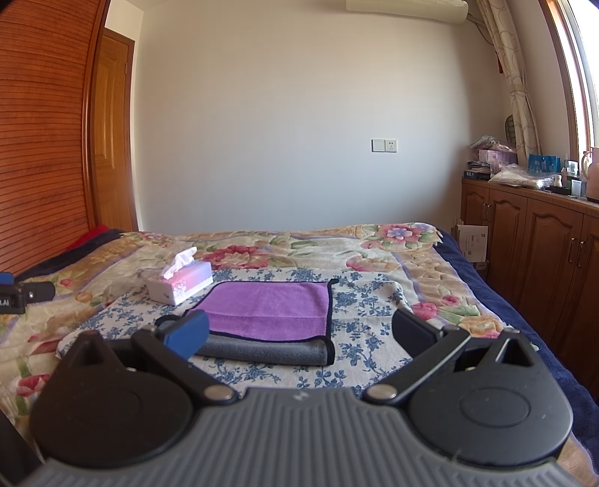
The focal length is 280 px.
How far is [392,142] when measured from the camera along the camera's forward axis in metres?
1.695

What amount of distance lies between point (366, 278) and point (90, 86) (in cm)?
138.3

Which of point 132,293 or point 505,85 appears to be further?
point 505,85

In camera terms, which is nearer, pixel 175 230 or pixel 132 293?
pixel 132 293

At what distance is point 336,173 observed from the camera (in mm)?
1797

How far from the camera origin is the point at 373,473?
3.4 cm

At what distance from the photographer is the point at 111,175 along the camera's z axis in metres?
1.647

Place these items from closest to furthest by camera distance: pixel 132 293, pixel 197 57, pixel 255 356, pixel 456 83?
pixel 255 356 → pixel 132 293 → pixel 456 83 → pixel 197 57

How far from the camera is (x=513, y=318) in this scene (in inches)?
18.93

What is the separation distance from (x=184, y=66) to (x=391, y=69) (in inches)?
59.64

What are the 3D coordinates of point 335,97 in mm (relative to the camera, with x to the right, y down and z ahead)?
(227, -986, 1649)

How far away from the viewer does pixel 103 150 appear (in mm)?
1537

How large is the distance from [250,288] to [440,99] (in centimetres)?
180.3

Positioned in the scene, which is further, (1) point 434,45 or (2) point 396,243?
(1) point 434,45

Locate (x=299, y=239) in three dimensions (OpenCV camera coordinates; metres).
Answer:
(-0.007, -0.026, 1.093)

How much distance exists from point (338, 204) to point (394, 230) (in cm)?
80.7

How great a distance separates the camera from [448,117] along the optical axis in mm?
1587

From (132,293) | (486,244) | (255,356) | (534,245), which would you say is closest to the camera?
(255,356)

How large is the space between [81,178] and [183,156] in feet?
3.370

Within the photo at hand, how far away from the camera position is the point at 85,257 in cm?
79.9

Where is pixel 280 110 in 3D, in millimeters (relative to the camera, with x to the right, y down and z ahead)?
(-141, -910, 1708)

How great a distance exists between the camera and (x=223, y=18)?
4.966ft

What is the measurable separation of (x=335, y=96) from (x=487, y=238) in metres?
1.316
